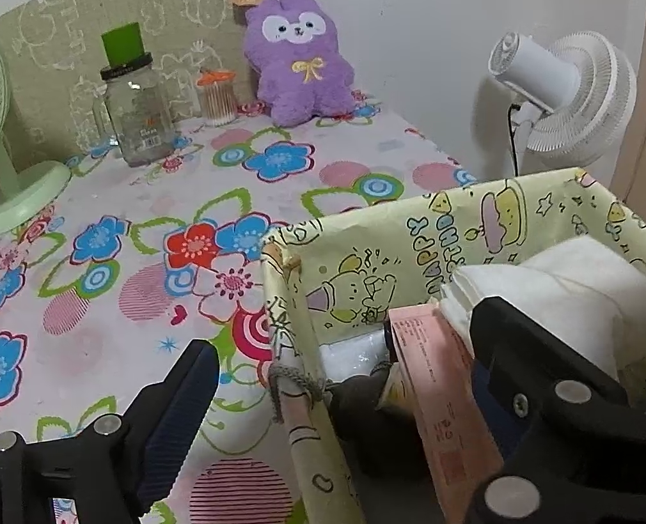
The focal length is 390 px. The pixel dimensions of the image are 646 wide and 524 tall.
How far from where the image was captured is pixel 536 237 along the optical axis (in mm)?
214

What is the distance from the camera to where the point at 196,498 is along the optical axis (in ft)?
0.592

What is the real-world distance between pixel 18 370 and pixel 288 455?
0.790 ft

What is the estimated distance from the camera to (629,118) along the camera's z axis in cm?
47.0

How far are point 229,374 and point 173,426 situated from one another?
0.163 metres

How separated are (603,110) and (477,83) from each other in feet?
0.974

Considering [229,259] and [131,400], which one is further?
[229,259]

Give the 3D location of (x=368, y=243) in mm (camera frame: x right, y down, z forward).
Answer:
(21, -8, 184)

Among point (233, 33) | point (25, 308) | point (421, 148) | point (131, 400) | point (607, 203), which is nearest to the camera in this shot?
point (607, 203)

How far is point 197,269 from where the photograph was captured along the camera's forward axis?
31.5 centimetres

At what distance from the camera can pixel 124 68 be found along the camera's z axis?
395mm

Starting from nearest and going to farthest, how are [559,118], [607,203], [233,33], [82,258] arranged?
[607,203], [82,258], [233,33], [559,118]

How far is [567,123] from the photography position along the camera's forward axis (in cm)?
55.7

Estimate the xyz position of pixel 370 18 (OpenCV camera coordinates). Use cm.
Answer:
(7.6, -41.1, 57.3)

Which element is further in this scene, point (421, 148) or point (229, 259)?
point (421, 148)

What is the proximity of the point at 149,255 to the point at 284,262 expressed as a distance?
0.712 feet

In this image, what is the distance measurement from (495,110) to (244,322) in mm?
762

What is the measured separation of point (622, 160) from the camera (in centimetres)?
93.4

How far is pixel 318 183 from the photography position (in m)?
0.392

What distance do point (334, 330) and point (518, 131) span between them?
1.991 feet

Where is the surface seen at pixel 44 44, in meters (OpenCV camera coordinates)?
(-0.439, -0.327, 0.426)

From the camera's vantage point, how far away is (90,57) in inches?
18.60

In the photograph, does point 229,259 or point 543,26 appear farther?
point 543,26
